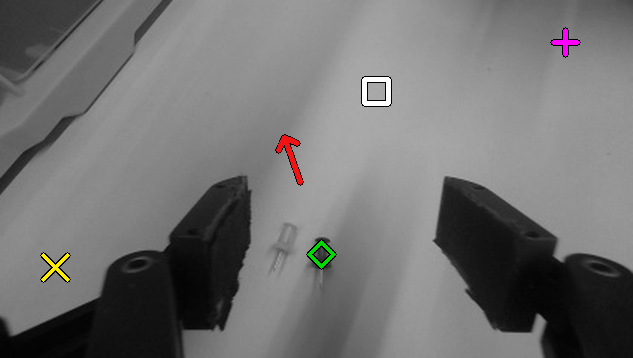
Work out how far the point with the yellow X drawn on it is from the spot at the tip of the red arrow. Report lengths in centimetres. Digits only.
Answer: 12.1
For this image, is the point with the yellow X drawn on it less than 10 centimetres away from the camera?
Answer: No.
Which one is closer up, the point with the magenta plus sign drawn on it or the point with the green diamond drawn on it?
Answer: point with the green diamond drawn on it
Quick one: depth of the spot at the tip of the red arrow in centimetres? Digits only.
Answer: 17.2
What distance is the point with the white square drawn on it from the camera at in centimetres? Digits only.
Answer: 18.4
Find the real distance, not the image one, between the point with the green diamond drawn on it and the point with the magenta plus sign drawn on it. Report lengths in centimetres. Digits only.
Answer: 20.1
